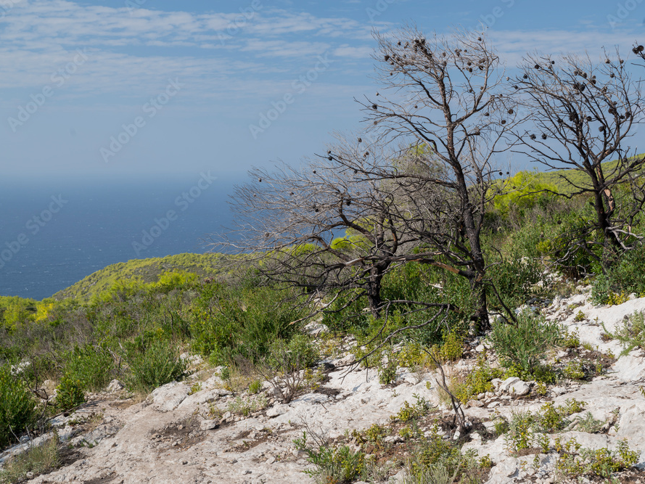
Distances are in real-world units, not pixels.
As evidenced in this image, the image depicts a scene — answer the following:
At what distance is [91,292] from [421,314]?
27.4 m

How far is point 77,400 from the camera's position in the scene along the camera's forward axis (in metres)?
6.47

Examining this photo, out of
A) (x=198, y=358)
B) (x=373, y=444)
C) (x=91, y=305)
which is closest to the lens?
(x=373, y=444)

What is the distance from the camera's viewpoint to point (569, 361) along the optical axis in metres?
4.58

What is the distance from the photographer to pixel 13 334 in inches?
512

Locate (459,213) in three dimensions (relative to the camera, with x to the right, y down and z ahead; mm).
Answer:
(1851, -381, 5855)

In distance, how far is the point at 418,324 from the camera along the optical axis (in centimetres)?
557

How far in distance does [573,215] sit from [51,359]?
10.3m

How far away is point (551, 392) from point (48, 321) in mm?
14225

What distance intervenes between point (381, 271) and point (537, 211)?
6012mm

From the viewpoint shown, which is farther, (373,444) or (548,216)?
(548,216)

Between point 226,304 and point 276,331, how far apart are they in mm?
2068

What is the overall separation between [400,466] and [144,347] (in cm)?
663

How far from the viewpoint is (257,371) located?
642 centimetres

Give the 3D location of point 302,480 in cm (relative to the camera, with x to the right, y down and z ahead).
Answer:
(-17, 204, 373)

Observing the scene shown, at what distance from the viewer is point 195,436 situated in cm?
510

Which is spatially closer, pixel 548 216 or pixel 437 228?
pixel 437 228

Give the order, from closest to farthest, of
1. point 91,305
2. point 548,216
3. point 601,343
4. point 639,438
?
1. point 639,438
2. point 601,343
3. point 548,216
4. point 91,305

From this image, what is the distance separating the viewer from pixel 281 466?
4.01 m

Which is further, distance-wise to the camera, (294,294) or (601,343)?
(294,294)

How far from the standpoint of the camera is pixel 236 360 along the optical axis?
22.0ft

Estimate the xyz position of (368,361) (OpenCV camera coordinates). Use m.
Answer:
(0.60, 1.57, 5.71)

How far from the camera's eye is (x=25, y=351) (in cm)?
1053
